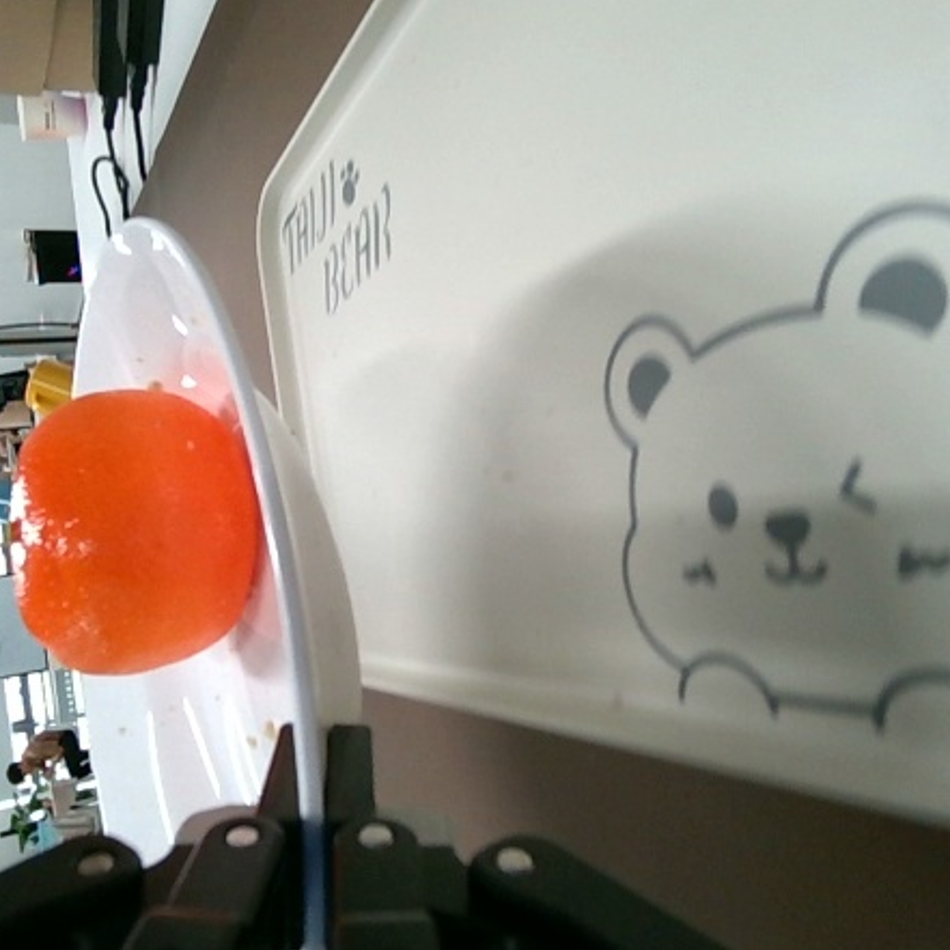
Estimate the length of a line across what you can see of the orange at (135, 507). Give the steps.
True span: about 6.9 cm
Edge pixels: (133, 390), (140, 670)
Apparent span = sqrt((140 - 133)^2 + (670 - 390)^2) = 280 px
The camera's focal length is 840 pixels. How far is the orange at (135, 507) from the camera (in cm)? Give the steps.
Distance = focal length * true span / apparent span = 840 * 6.9 / 280 = 20.7 cm
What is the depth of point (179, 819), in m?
0.252
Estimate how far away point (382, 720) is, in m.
0.408
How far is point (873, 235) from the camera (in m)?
0.159
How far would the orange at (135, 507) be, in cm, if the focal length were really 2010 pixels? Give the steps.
Distance = focal length * true span / apparent span = 2010 * 6.9 / 280 = 49.5 cm
